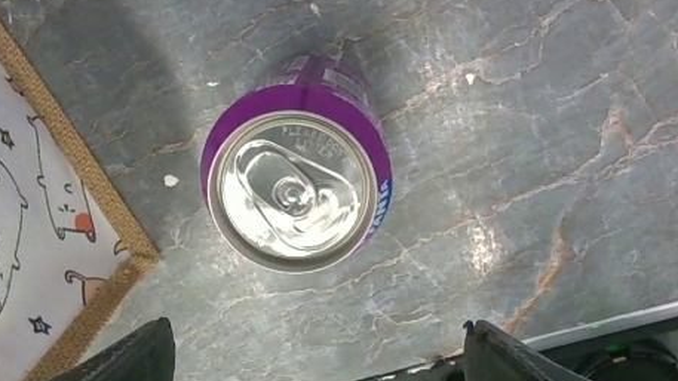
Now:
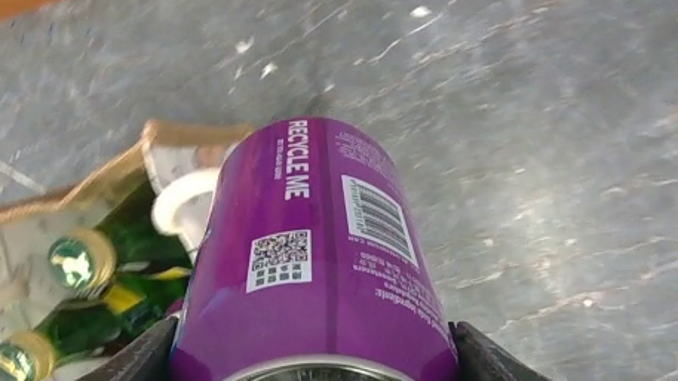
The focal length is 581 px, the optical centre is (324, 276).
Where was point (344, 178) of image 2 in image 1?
moved
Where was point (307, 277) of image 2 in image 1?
moved
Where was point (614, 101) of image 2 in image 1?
out of view
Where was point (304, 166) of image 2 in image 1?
moved
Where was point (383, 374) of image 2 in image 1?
moved
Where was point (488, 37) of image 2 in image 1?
out of view
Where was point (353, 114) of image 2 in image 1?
out of view
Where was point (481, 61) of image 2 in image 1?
out of view
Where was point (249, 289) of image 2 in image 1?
moved
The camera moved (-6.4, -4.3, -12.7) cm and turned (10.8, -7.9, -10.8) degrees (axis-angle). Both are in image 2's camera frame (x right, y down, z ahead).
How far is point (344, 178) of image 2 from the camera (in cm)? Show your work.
Same point in image 1: it moved, so can't triangulate
Depth by eye ≈ 14.3 cm
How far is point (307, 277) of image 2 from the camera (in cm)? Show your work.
Same point in image 1: it moved, so can't triangulate
Depth by eye ≈ 10.9 cm
